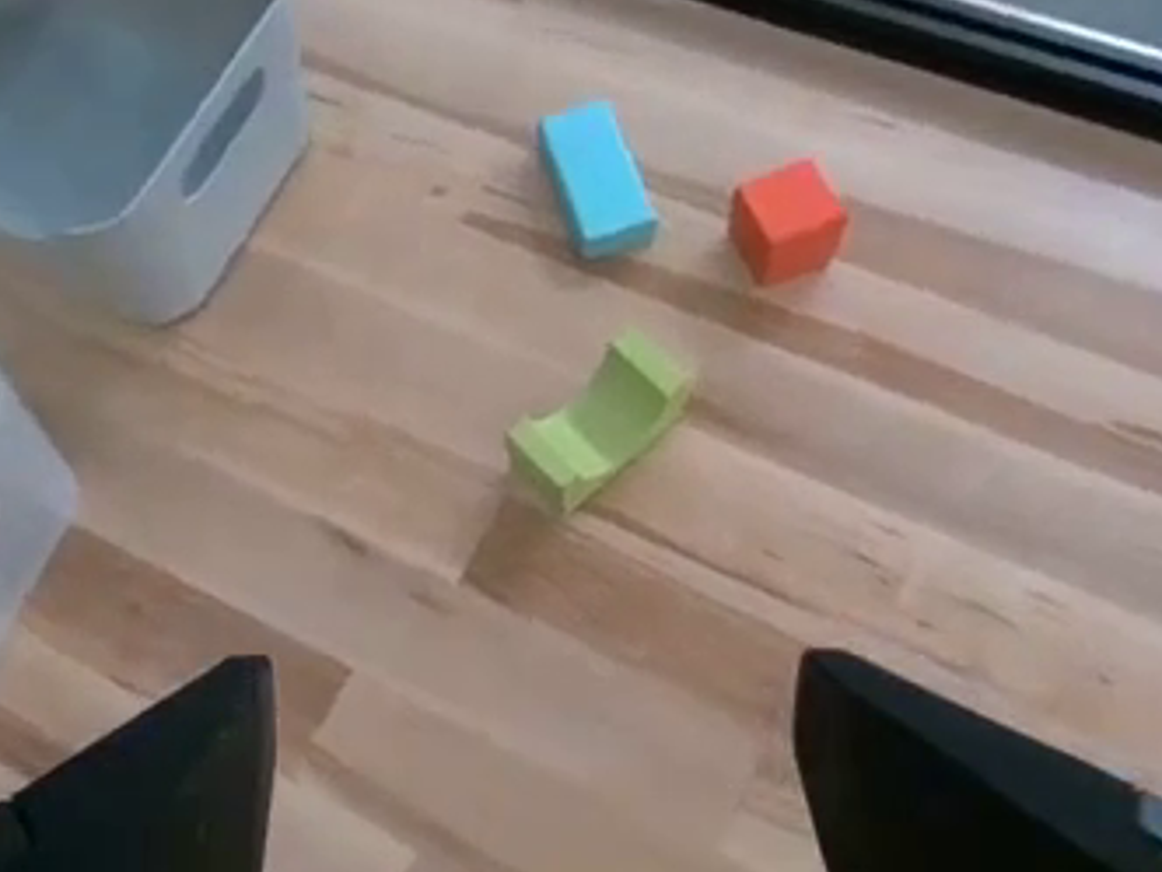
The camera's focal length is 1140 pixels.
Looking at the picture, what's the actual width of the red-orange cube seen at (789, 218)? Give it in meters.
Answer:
0.039 meters
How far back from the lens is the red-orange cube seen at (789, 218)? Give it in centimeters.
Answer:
41.3 centimeters
